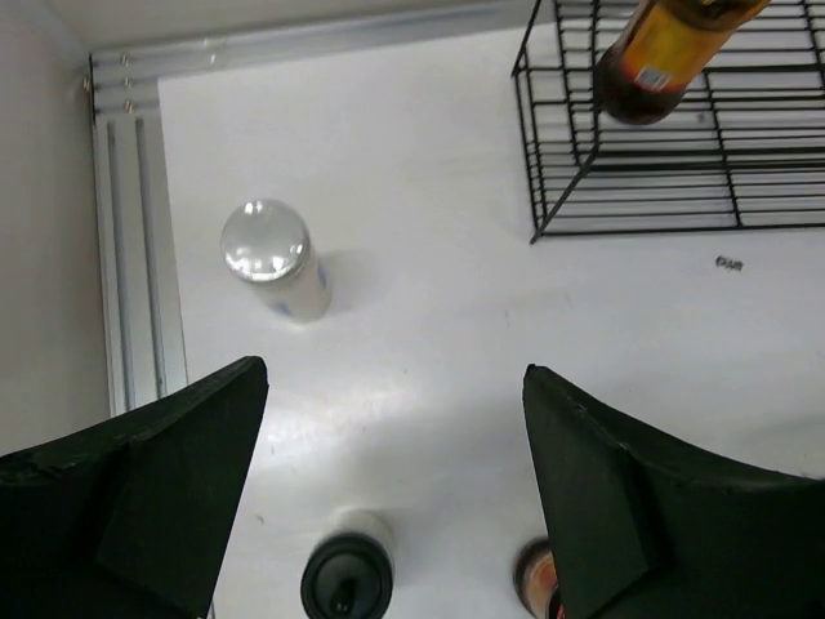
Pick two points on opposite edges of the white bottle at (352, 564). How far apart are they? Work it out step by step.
Physical size ≈ 5.8 cm
Opposite edges: (307, 564), (393, 564)
Size in pixels = 393 − 307 = 86 px
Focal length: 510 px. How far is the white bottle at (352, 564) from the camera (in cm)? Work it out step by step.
Distance from the camera = focal length × physical size / size in pixels = 510 × 5.8 / 86 = 34.4 cm
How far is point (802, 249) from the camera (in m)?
0.519
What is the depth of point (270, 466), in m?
0.449
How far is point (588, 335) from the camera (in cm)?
48.9
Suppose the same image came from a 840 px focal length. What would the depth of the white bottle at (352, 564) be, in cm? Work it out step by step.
Distance from the camera = focal length × physical size / size in pixels = 840 × 5.8 / 86 = 56.7 cm
